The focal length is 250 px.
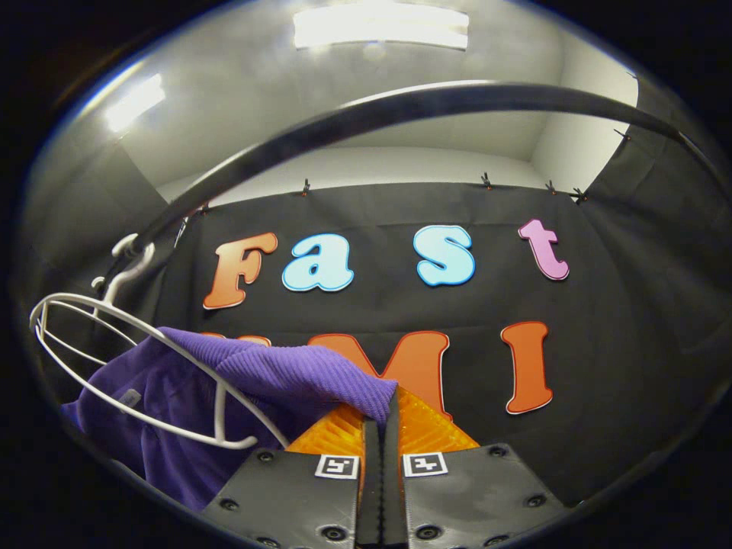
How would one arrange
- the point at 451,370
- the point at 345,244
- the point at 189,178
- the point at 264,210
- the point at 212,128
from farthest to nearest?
1. the point at 189,178
2. the point at 212,128
3. the point at 264,210
4. the point at 345,244
5. the point at 451,370

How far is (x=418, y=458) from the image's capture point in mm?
60

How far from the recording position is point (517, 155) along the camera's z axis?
1661 mm

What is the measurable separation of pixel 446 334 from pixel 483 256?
1.048 ft

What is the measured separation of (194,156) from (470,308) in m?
2.60

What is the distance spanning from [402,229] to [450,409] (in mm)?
645

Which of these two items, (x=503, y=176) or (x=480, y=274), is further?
(x=503, y=176)

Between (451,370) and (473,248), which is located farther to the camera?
(473,248)

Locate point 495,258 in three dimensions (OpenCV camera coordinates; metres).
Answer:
(0.418, -0.063, 0.712)

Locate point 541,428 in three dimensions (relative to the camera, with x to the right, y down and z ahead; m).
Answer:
(0.484, 0.487, 0.410)

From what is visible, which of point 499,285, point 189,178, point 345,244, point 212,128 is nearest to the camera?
point 499,285

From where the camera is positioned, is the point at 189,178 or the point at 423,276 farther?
the point at 189,178

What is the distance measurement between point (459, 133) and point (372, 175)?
918 mm

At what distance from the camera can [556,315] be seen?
585 millimetres

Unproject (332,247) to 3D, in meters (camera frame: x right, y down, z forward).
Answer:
(-0.110, -0.102, 0.801)

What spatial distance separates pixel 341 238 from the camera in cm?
82.2

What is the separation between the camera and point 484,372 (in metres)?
0.54

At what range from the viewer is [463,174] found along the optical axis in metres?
1.43

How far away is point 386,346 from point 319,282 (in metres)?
0.30

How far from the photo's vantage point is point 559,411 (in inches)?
16.72

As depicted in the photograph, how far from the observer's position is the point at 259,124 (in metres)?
1.50

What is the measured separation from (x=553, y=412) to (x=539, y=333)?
0.28m

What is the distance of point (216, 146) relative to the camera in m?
1.60
